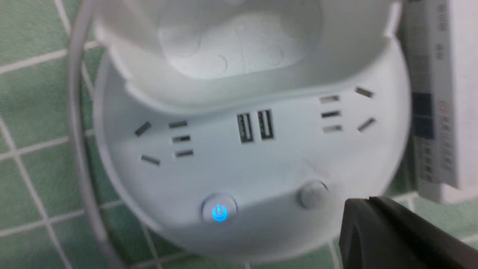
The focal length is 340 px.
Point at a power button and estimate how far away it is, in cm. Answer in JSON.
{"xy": [219, 208], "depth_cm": 14.7}
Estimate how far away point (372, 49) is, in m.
0.090
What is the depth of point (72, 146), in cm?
16.5
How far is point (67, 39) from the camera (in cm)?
16.0
